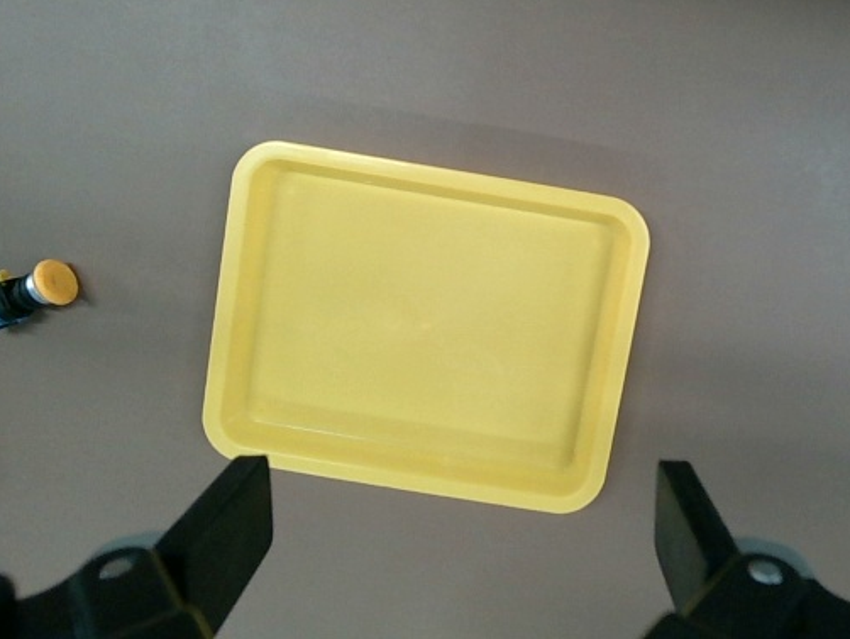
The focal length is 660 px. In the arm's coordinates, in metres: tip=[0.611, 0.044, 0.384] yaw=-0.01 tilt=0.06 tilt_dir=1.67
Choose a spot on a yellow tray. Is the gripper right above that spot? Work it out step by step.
Yellow tray: at (425, 326)
Spot straight below the gripper: (499, 278)
Offset right in the image ~ -0.063 m
Offset up in the image ~ -0.040 m
Image right, in the arm's axes = (cos(yaw), sin(yaw)) = (cos(-0.01), sin(-0.01)) = (1.000, -0.010)
Image up, in the arm's axes = (-sin(yaw), cos(yaw)) = (0.010, 1.000)
Move = offset right * image right + offset up * image up = -0.063 * (1.000, -0.010) + (-0.040) * (0.010, 1.000) = (-0.063, -0.039) m
Goal = tip + move = (0.611, 0.044) + (-0.063, -0.039) = (0.548, 0.005) m
Length of the move = sqrt((-0.063)**2 + (-0.039)**2) = 0.074 m
Lined up (within 0.02 m)? 0.074 >= 0.02, so no
